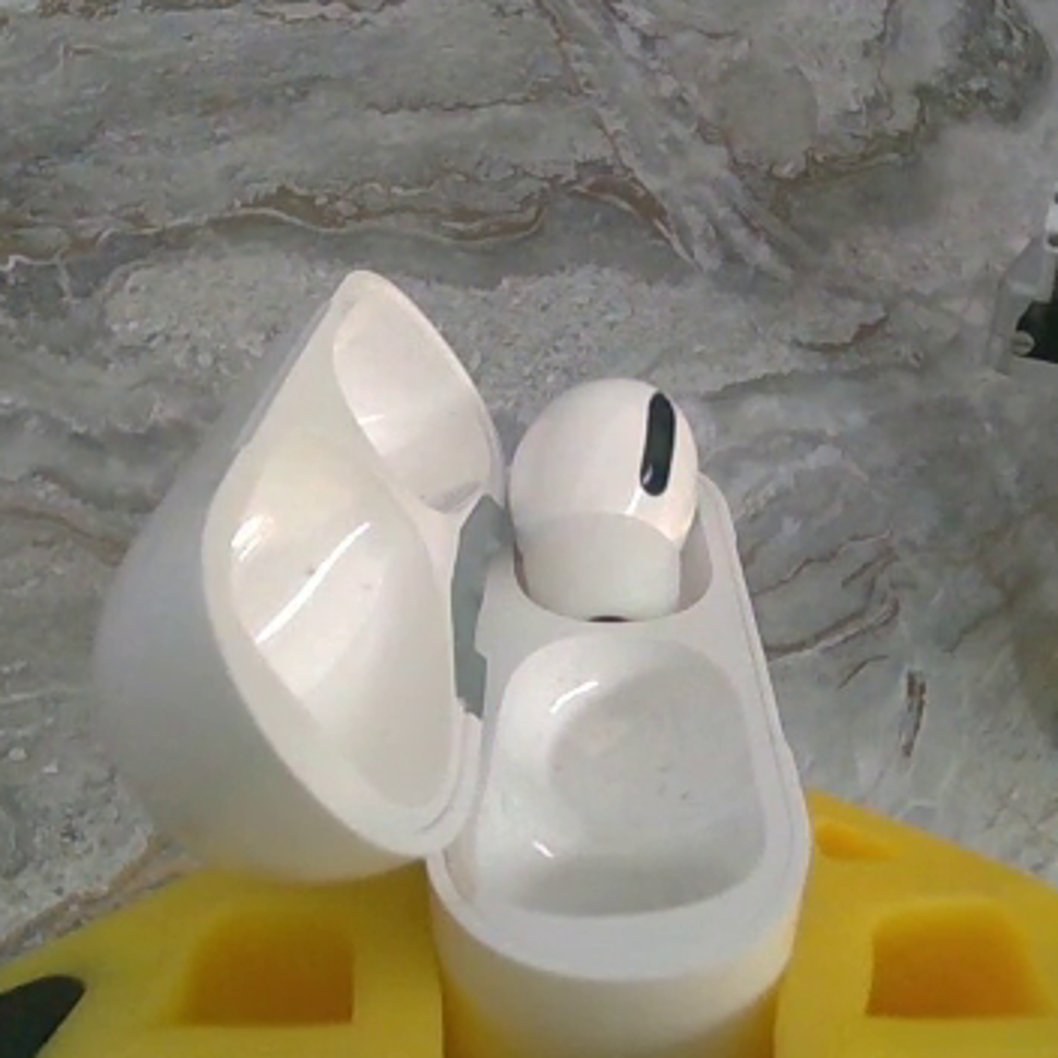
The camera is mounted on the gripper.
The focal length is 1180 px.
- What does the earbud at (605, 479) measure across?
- Approximately 13mm.
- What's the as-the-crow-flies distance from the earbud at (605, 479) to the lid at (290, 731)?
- Approximately 30mm.
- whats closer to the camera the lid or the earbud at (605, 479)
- The lid.
